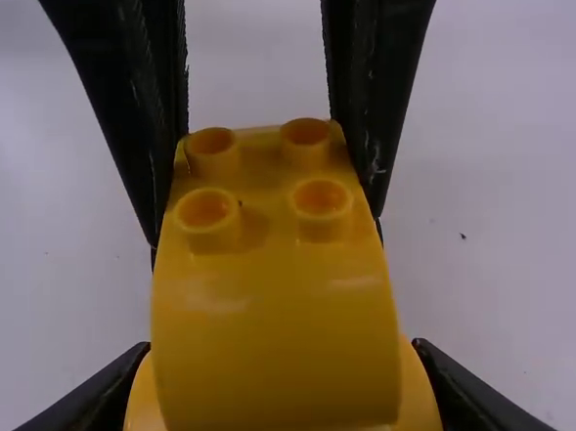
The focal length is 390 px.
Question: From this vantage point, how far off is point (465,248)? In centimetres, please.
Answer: 13.3

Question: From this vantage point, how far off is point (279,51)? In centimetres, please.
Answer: 23.7

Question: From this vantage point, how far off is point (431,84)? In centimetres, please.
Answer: 21.1

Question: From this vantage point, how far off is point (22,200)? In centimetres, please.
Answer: 14.6

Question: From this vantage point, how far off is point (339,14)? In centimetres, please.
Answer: 7.6

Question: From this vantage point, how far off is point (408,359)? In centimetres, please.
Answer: 7.6

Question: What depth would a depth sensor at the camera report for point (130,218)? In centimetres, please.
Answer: 14.1

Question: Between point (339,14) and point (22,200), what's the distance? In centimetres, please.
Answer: 13.8

